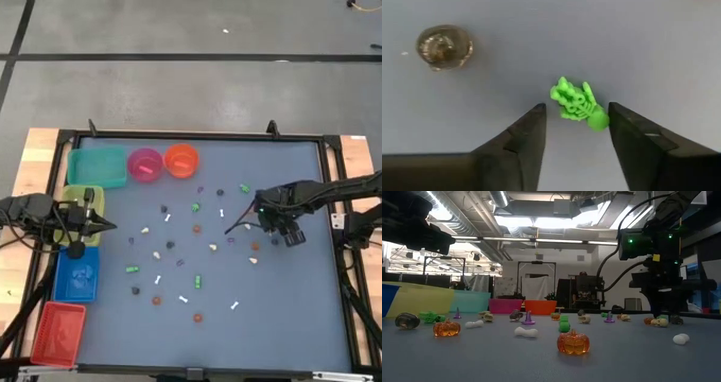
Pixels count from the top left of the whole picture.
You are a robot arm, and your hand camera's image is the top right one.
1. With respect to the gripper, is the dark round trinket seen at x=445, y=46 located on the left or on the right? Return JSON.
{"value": "left"}
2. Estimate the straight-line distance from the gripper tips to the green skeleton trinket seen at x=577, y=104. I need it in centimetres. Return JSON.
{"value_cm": 1.4}
